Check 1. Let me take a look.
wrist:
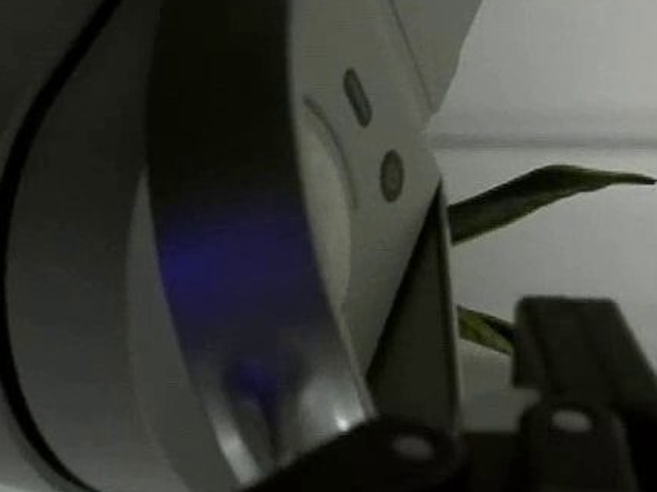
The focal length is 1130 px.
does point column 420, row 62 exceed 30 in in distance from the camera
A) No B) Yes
A) No
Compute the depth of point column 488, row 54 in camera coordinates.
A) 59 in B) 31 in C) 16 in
B) 31 in
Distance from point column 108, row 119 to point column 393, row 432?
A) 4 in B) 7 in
A) 4 in
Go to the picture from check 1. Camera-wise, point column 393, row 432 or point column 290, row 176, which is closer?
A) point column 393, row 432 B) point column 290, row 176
A) point column 393, row 432
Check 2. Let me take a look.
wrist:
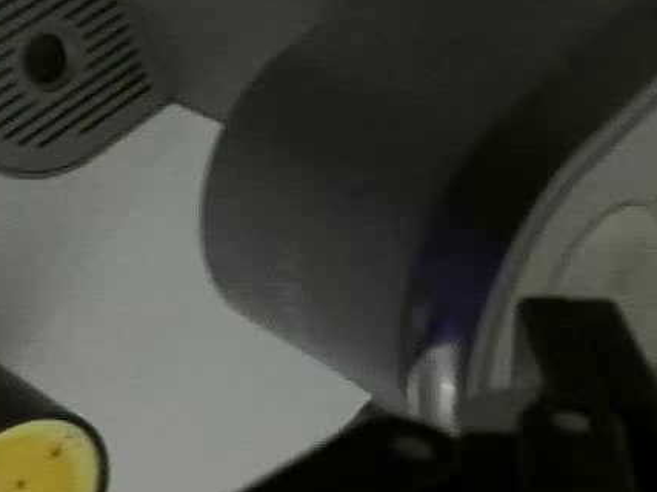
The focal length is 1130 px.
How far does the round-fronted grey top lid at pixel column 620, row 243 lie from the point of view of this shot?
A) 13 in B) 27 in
A) 13 in
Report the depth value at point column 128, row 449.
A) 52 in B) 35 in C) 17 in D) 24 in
D) 24 in
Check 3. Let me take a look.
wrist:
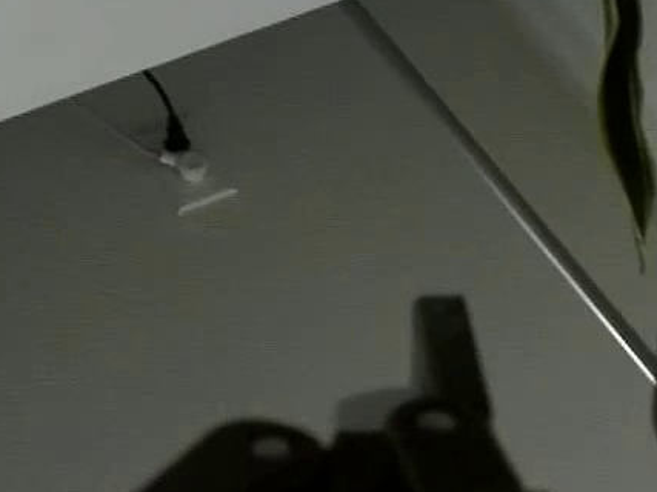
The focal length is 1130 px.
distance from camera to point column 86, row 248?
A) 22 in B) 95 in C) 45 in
C) 45 in
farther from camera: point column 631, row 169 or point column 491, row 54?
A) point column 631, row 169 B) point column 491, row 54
B) point column 491, row 54
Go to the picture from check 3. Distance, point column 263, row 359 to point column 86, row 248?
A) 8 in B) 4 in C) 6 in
A) 8 in
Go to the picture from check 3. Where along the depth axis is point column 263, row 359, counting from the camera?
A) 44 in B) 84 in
A) 44 in
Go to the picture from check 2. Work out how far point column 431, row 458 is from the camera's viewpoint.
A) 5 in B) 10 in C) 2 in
A) 5 in
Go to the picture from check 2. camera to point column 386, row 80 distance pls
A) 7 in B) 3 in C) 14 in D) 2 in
C) 14 in
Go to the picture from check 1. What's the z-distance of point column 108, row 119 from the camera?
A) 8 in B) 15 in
A) 8 in
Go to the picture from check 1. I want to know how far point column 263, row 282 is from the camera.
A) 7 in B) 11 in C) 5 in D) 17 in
A) 7 in
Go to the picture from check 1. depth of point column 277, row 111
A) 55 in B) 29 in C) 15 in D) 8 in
D) 8 in
